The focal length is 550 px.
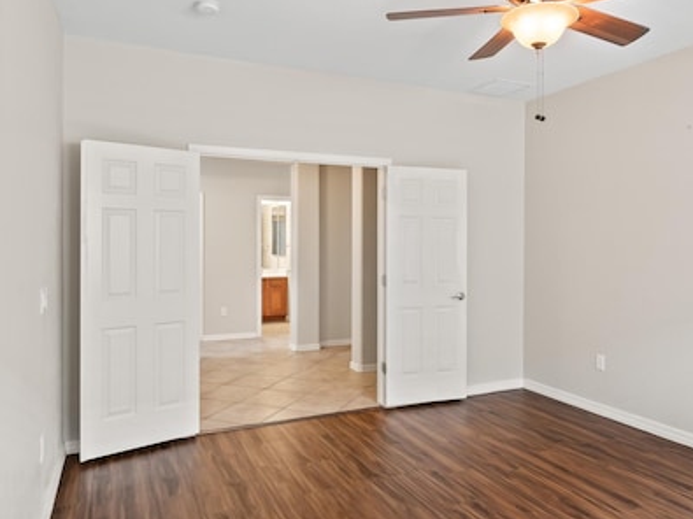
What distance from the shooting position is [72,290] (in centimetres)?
381

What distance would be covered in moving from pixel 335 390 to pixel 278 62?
297cm

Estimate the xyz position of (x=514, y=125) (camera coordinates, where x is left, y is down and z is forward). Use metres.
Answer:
(-1.63, -1.30, 5.23)

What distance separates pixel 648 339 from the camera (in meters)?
4.03

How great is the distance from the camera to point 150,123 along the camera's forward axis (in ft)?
13.2

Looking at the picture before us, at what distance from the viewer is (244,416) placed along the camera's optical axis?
449 centimetres

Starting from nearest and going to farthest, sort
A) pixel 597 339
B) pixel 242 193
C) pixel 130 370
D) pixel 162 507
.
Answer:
pixel 162 507 < pixel 130 370 < pixel 597 339 < pixel 242 193

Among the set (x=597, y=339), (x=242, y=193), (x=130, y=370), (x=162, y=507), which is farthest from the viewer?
(x=242, y=193)

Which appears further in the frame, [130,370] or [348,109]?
[348,109]

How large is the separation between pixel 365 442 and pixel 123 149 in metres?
2.57

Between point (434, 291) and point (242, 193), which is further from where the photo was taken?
point (242, 193)

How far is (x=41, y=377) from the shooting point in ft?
8.95

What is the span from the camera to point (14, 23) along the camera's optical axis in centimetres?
211

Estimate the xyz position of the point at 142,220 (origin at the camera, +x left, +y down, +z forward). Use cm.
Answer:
(136, -27, 378)

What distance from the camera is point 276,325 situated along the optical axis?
9509 mm

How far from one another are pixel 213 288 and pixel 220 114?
424 centimetres

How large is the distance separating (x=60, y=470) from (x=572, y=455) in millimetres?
3207

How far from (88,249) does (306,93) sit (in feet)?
6.60

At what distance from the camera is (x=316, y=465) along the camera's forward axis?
3473mm

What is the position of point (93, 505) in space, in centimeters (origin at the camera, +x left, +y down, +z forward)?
(133, 130, 300)

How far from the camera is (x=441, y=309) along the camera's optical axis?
4.82 meters

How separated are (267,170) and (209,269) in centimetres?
168

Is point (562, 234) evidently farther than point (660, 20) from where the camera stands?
Yes
